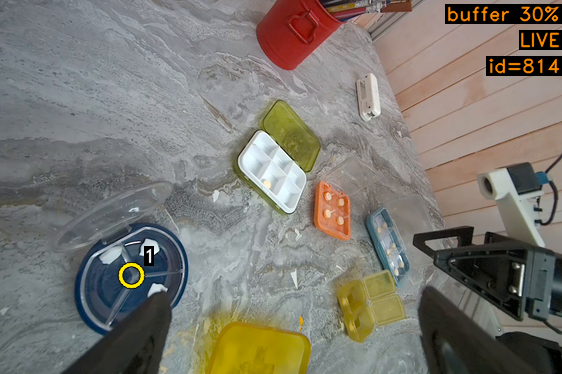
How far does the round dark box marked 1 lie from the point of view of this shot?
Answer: 19.1 cm.
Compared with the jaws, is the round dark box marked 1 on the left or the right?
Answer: Left.
